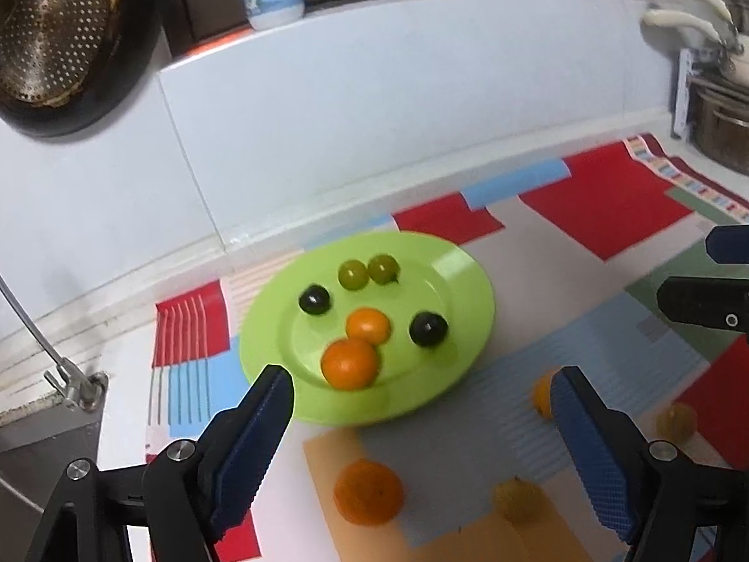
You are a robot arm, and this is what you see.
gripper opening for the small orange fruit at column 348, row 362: 4.2 cm
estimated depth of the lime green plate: 35.1 cm
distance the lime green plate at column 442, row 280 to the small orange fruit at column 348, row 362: 12.4 cm
